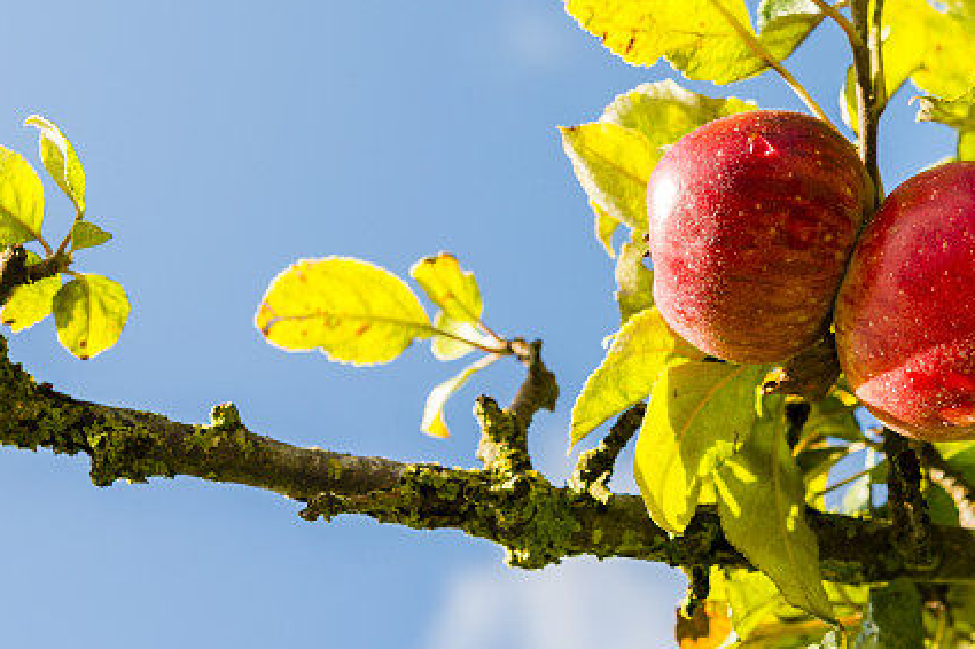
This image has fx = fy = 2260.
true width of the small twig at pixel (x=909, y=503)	0.8 centimetres.
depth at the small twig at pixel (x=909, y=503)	54.5 centimetres.
